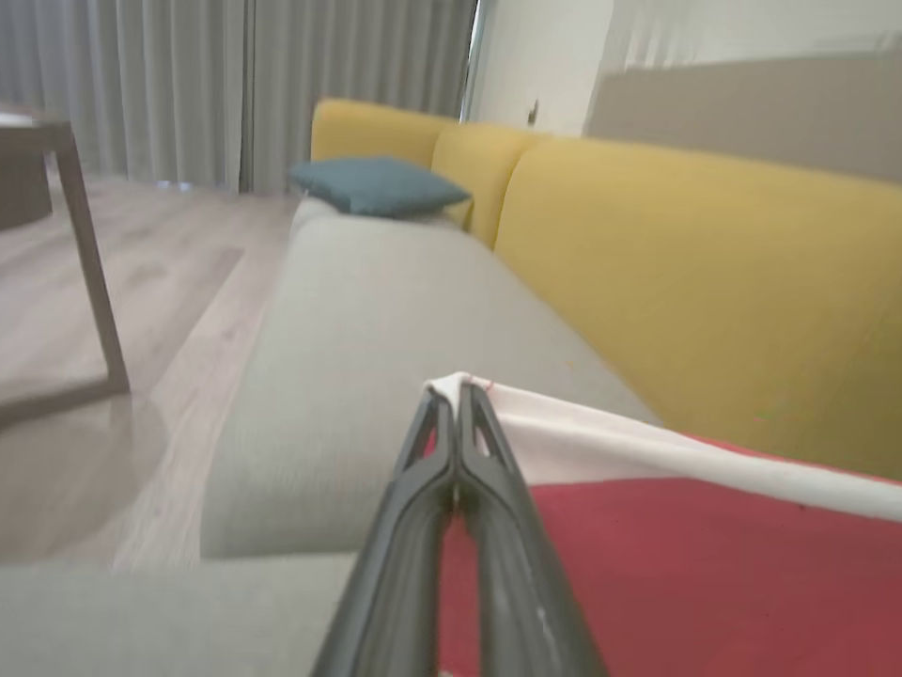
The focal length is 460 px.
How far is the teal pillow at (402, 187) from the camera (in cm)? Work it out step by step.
Physical size ≈ 59.2 cm
Edges: (292, 180), (465, 192)
Size in the image = √((465 − 292)² + (192 − 180)²) = 173 px
Distance = focal length × physical size ÷ size in the image = 460 × 59.2 ÷ 173 = 157.4 cm
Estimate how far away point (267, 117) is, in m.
3.045
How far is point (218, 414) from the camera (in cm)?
102.1
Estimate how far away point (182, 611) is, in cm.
26.8
